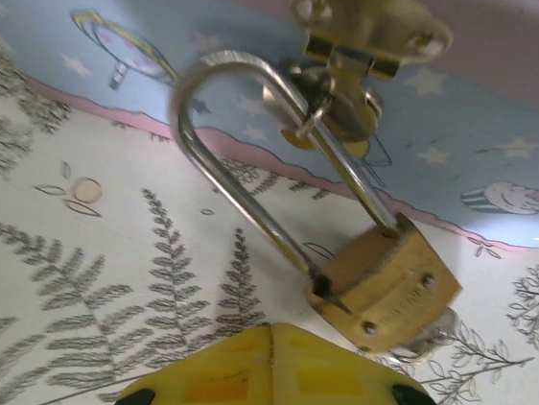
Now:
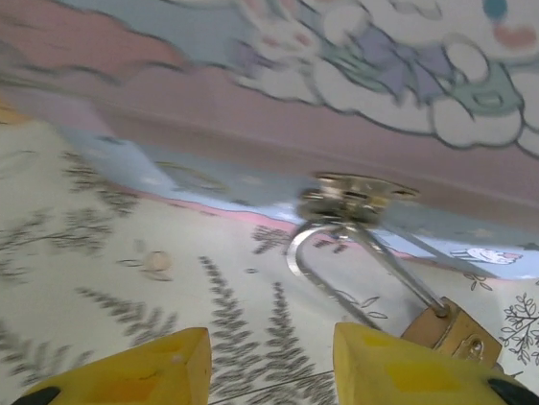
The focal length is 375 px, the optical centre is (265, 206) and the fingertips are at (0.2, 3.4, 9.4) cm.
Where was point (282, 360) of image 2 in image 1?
[238, 326]
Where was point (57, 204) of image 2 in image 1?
out of view
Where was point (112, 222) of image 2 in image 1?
[32, 138]
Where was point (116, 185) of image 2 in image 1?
[37, 85]
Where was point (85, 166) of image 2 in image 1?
[5, 67]
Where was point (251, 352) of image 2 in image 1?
[198, 313]
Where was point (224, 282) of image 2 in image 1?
[170, 223]
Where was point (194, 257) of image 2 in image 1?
[134, 189]
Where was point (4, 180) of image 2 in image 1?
out of view
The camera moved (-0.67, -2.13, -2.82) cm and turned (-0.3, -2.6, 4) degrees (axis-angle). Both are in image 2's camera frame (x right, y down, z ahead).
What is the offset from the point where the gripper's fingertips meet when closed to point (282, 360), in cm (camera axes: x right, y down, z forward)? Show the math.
Match in image 1: (238, 326)
Lens distortion: small
With the camera's turn undone = (238, 326) rotated by (0.3, 2.6, -4) degrees = (263, 325)
Shift in y = 325 - 360 = -35 px
Pixels from centre = 325 - 206 = 119 px
Depth = (focal length * move down - pixels from centre * move ahead) / shift = (375 * (-2.13) - 119 * (-2.82)) / (-35) = (-798.75 - (-335.58)) / (-35) = -463.17 / (-35) = 13.2 cm
Right of the camera = (x - centre x) * depth / focal length = (282 - 265) * 13.2 / 375 = 0.6 cm
Down from the camera = (y - centre y) * depth / focal length = (360 - 206) * 13.2 / 375 = 5.4 cm
Offset = (right, down, depth) - fingertips = (0.6, 5.4, 13.2) - (0.2, 3.4, 9.4) = (0.4, 2.0, 3.8) cm
Between the fingers? no
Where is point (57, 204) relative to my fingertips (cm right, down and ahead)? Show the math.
Match in image 1: out of view, so can't triangulate
Estimated depth ~ 13.6 cm
Right of the camera = (x - centre x) * depth / focal length = (57 - 265) * 13.6 / 375 = -7.5 cm
Down from the camera = (y - centre y) * depth / focal length = (204 - 206) * 13.6 / 375 = -0.1 cm
Offset = (right, down, depth) - fingertips = (-7.5, -0.1, 13.6) - (0.2, 3.4, 9.4) = (-7.7, -3.5, 4.2) cm
Between the fingers? no
